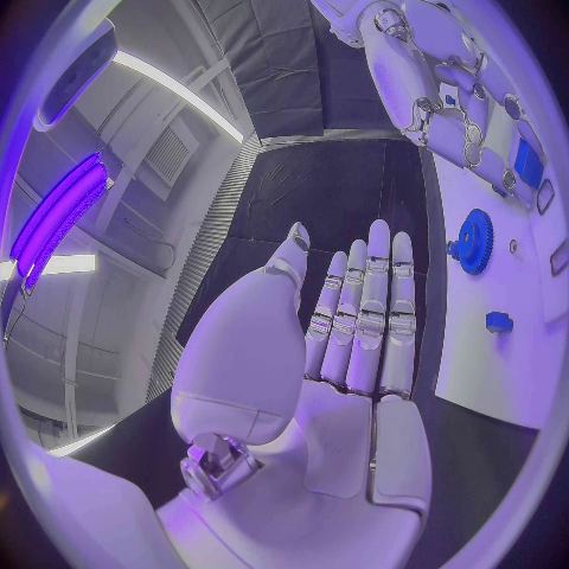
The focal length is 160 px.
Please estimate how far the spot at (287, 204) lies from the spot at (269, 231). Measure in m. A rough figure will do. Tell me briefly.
The real-world distance between the spot at (287, 204) and the spot at (269, 231) is approximately 0.18 m.
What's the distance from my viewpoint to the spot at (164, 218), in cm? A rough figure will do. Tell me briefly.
The range from the camera to the spot at (164, 218) is 155 cm.
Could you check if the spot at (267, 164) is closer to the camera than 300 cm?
Yes
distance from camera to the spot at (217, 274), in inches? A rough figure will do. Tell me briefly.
From the lens, the spot at (217, 274) is about 40 in away.
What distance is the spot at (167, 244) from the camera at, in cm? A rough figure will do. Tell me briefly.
Measured from the camera, the spot at (167, 244) is 152 cm away.
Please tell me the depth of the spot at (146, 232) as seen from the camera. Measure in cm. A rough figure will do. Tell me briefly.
The spot at (146, 232) appears at a camera distance of 142 cm.
